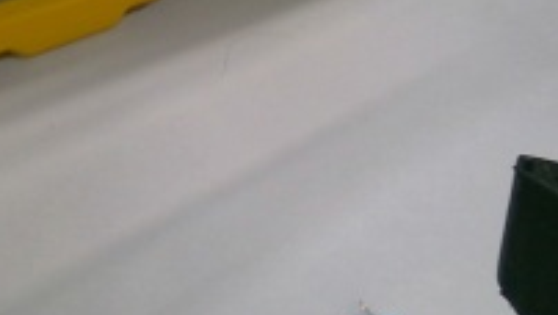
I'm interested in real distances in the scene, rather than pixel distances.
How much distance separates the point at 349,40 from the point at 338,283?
148 millimetres

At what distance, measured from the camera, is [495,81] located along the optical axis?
0.313 meters

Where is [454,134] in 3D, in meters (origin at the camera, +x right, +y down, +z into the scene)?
(0.075, -0.010, 0.280)

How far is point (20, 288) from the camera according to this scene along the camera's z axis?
0.613 ft

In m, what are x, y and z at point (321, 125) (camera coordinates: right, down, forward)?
(0.017, -0.014, 0.269)

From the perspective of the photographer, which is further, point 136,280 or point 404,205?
point 404,205

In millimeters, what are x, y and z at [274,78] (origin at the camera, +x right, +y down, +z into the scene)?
(-3, -37, 286)

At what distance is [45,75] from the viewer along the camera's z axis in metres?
0.259

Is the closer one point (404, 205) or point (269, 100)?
point (404, 205)

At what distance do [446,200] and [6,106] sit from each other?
0.185 metres

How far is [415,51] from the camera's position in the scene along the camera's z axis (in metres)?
0.322

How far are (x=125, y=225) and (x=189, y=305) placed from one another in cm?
3.9

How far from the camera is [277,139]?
0.845 feet

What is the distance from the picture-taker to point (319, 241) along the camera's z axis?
225 mm

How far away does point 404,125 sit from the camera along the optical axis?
279mm

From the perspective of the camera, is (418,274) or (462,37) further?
(462,37)

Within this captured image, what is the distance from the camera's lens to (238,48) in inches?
11.73

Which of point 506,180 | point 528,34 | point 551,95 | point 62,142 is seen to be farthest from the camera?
point 528,34

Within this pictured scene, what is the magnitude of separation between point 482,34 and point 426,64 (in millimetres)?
49

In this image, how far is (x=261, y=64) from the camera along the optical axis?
292mm

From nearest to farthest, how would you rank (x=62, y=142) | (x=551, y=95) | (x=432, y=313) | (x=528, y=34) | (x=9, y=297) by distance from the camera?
(x=9, y=297) < (x=432, y=313) < (x=62, y=142) < (x=551, y=95) < (x=528, y=34)

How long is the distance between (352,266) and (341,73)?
111 mm

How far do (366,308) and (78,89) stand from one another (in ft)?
0.493
